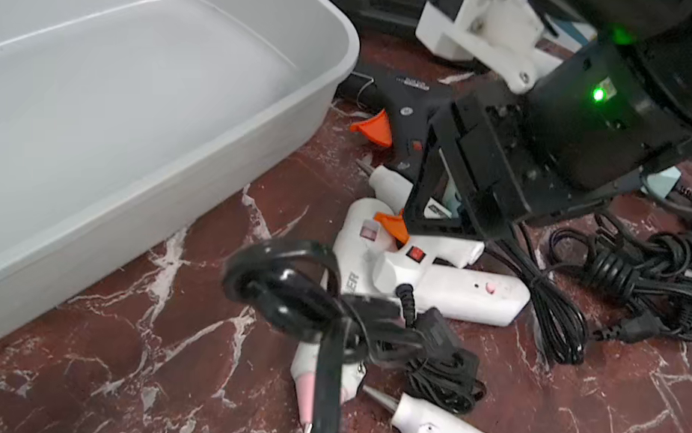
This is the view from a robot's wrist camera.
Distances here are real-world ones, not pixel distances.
Q: What's the distance between the spot at [431, 361] and the spot at [586, 181]?
A: about 148 mm
Q: The spot at [47, 189] is how far from the camera?
A: about 384 mm
Q: Using depth, how far is the spot at [62, 379] from the spot at [203, 195]?
A: about 141 mm
